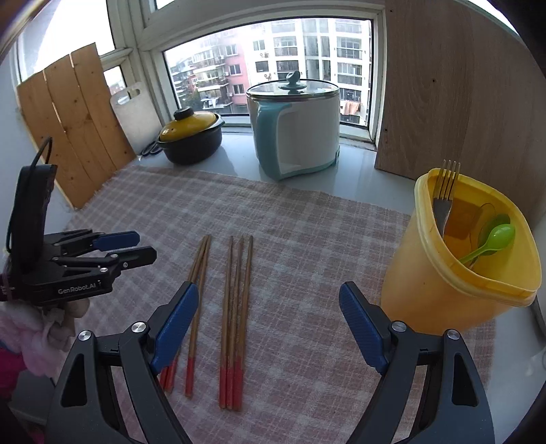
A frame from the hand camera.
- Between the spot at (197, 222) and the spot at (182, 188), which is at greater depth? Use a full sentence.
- Between the spot at (197, 222) and the spot at (182, 188), the one lying at greater depth is the spot at (182, 188).
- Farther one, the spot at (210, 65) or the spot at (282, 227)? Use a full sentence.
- Of the pair the spot at (210, 65) and the spot at (282, 227), the one farther out is the spot at (210, 65).
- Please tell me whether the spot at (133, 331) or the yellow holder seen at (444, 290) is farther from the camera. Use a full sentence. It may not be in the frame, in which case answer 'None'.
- In terms of distance to the camera, between the spot at (133, 331) and the yellow holder seen at (444, 290) the larger belongs to the yellow holder seen at (444, 290).
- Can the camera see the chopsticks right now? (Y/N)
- Y
